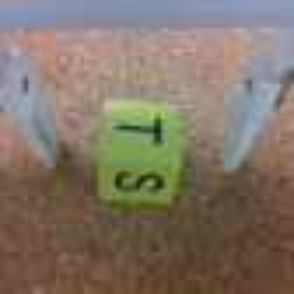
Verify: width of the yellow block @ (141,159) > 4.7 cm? No.
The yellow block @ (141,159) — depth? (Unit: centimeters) That's 15.0 cm.
